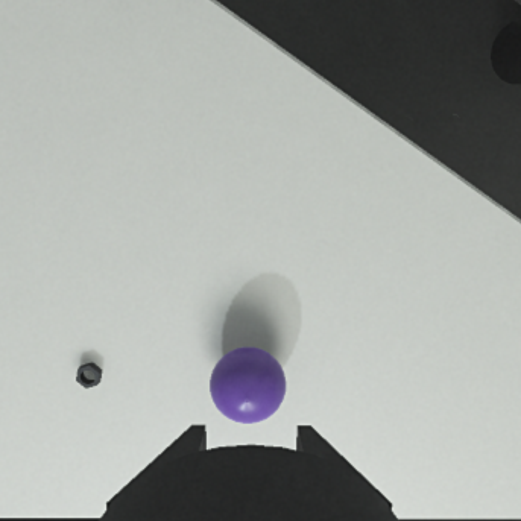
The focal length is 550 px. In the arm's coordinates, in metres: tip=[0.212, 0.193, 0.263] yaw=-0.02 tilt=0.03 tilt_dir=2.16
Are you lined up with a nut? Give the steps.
Nut: at (84, 378)
Where the gripper would land: (258, 293)
Offset right in the image ≈ -0.102 m
Offset up in the image ≈ -0.053 m
Image right, in the arm's axes = (cos(yaw), sin(yaw)) = (cos(-0.02), sin(-0.02)) = (1.000, -0.020)
Image up, in the arm's axes = (-sin(yaw), cos(yaw)) = (0.020, 1.000)
Move = offset right * image right + offset up * image up = -0.102 * (1.000, -0.020) + (-0.053) * (0.020, 1.000) = (-0.103, -0.051) m
Target = tip + move = (0.212, 0.193) + (-0.103, -0.051) = (0.109, 0.142) m
Length of the move = sqrt((-0.103)^2 + (-0.051)^2) = 0.115 m
Lined up (within 0.02 m)? 0.115 >= 0.02, so no
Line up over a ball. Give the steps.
Ball: at (248, 385)
Where the gripper would land: (258, 293)
Offset right in the image ≈ -0.004 m
Offset up in the image ≈ -0.040 m
Image right, in the arm's axes = (cos(yaw), sin(yaw)) = (cos(-0.02), sin(-0.02)) = (1.000, -0.020)
Image up, in the arm's axes = (-sin(yaw), cos(yaw)) = (0.020, 1.000)
Move = offset right * image right + offset up * image up = -0.004 * (1.000, -0.020) + (-0.040) * (0.020, 1.000) = (-0.005, -0.040) m
Target = tip + move = (0.212, 0.193) + (-0.005, -0.040) = (0.207, 0.153) m
Length of the move = sqrt((-0.005)^2 + (-0.040)^2) = 0.040 m
Lined up before moving (within 0.02 m)? 0.040 >= 0.02, so no
